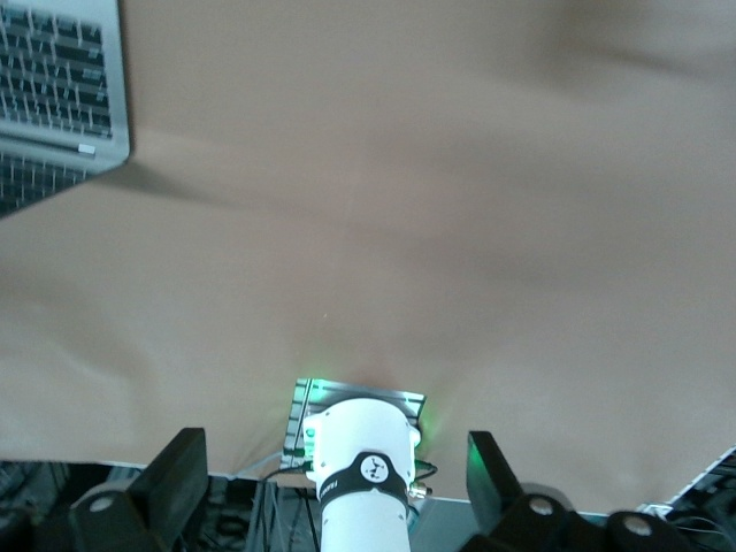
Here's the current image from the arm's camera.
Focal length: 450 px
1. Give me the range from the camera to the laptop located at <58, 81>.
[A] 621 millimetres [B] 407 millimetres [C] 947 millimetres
B
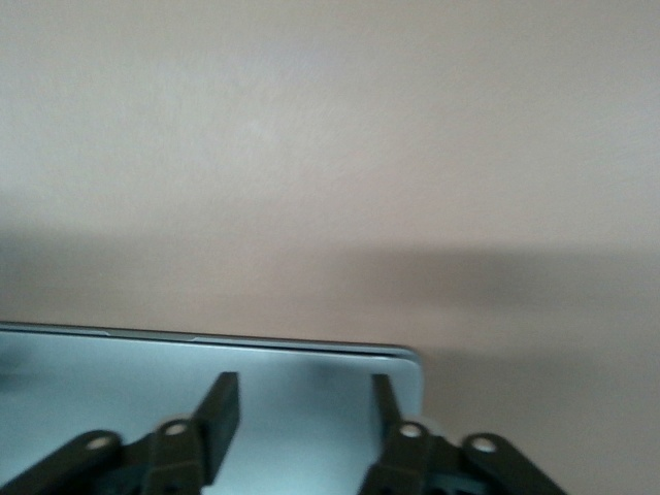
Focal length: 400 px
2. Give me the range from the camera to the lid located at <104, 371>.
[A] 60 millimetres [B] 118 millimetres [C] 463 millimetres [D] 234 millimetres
D
